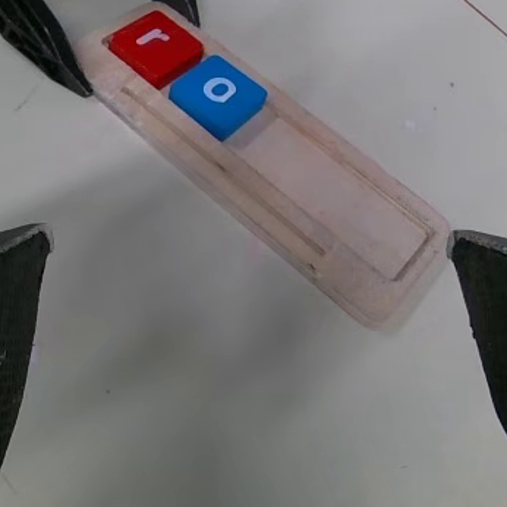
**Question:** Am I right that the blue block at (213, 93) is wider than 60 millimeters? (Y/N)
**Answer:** N

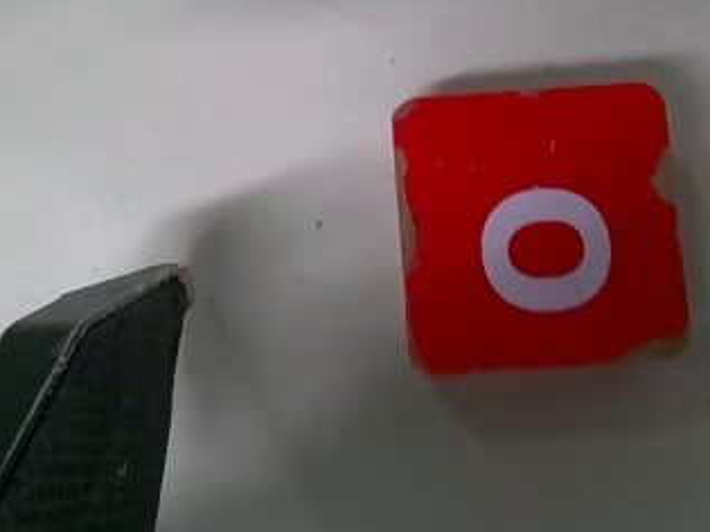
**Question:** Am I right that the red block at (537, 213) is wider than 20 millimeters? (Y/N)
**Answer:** Y

